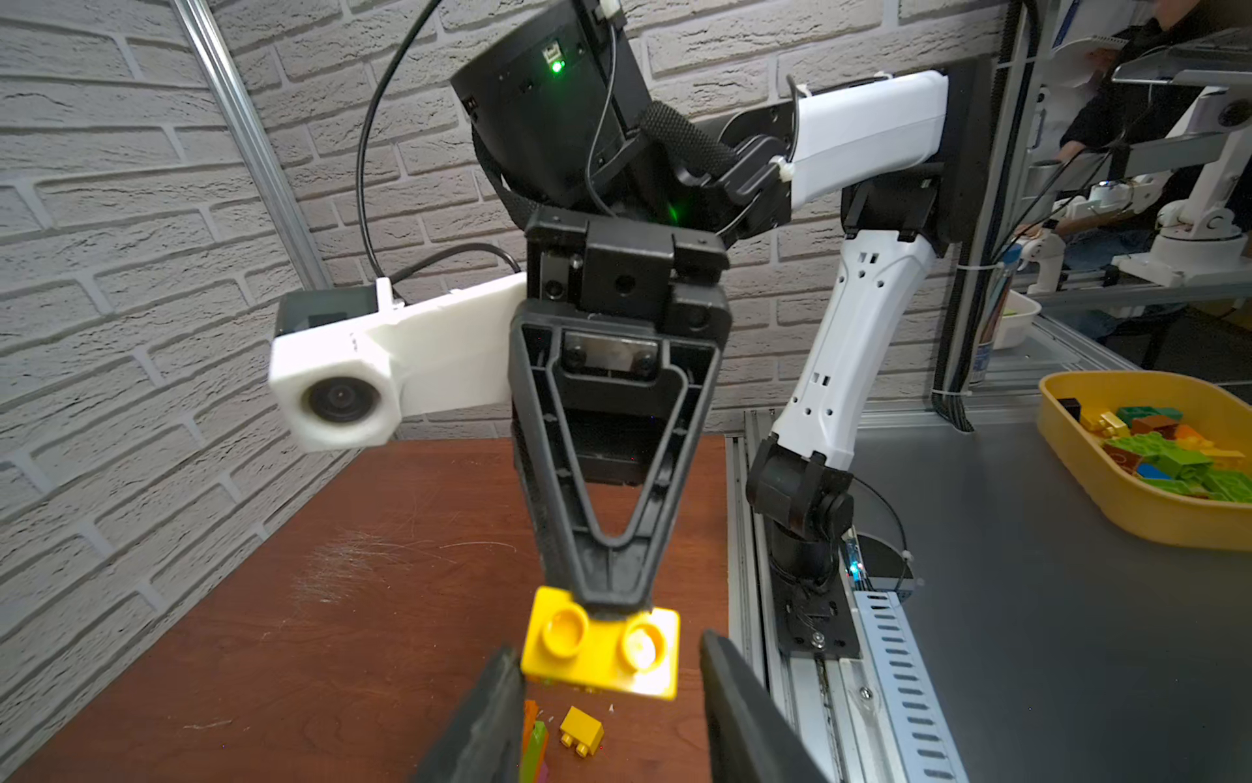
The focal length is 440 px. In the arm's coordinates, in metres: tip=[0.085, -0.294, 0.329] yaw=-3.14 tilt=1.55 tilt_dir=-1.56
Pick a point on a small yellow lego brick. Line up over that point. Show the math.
Small yellow lego brick: pixel (580, 650)
Going straight down, the gripper lands at: (616, 652)
Error right in the picture ≈ -0.007 m
Error up in the picture ≈ -0.004 m
Picture right, in the arm's axes = (cos(yaw), sin(yaw)) = (cos(-3.14), sin(-3.14)) = (-1.000, -0.002)
Picture up, in the arm's axes = (-sin(yaw), cos(yaw)) = (0.002, -1.000)
Move = error right · picture right + error up · picture up = -0.007 · (-1.000, -0.002) + (-0.004) · (0.002, -1.000) = (0.007, 0.004) m
Target = tip + move = (0.085, -0.294) + (0.007, 0.004) = (0.092, -0.290) m
Distance to move = √(0.007² + 0.004²) = 0.008 m
Lined up to begin with (within 0.02 m)? 0.008 < 0.02, so yes
